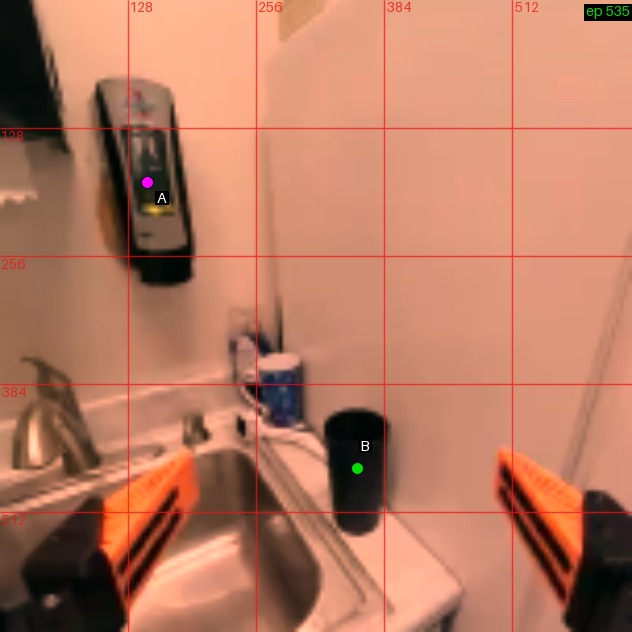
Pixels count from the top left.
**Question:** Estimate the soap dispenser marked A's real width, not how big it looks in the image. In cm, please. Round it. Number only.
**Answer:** 10

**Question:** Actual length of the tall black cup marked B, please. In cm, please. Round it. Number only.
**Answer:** 18

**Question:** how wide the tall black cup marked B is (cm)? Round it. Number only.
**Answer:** 7

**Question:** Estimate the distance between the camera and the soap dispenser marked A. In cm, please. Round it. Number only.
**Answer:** 58

